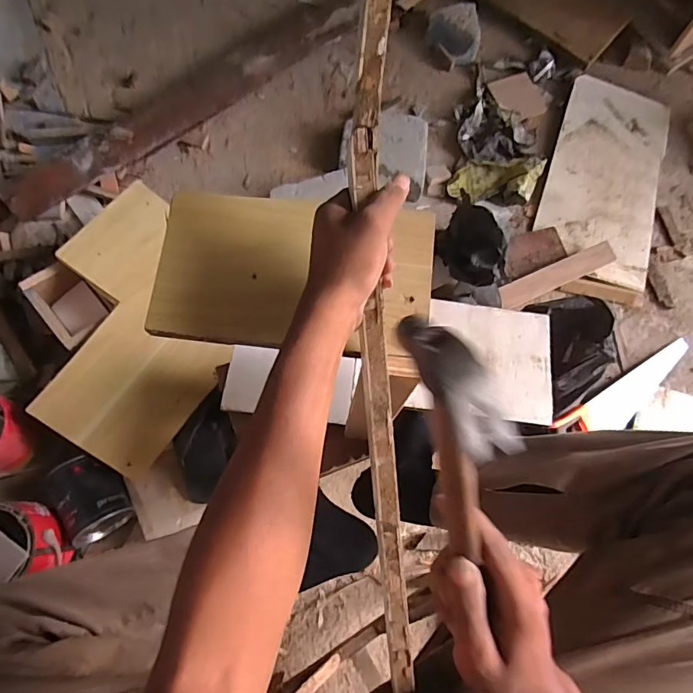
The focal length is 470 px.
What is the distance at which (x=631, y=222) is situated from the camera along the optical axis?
1.130 meters

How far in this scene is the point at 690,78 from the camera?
1293mm

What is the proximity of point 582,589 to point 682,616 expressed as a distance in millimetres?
74

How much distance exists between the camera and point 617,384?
1.049m

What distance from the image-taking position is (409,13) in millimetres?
1321

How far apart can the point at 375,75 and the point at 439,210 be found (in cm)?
83.8

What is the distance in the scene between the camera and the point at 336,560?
0.574 metres

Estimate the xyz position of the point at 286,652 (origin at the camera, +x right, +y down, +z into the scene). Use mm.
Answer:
(-113, 576, 829)

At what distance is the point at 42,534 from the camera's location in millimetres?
731

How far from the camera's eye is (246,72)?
1.229 metres

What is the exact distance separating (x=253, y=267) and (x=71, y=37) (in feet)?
4.252

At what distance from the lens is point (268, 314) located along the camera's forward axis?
426mm

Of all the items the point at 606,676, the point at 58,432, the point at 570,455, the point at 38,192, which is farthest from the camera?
the point at 38,192

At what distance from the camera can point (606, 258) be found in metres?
1.043

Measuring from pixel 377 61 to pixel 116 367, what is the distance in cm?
72.9

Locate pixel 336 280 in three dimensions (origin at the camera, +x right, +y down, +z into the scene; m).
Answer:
(-0.007, -0.046, 0.336)

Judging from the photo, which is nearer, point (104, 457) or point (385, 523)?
point (385, 523)

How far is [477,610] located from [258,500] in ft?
0.508

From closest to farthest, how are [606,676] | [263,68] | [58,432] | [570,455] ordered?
[606,676], [570,455], [58,432], [263,68]

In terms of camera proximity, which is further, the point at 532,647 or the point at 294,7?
the point at 294,7

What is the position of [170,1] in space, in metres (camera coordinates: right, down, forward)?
(-0.490, -0.949, 1.359)

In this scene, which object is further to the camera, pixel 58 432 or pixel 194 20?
pixel 194 20

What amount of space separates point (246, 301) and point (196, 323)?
49 millimetres
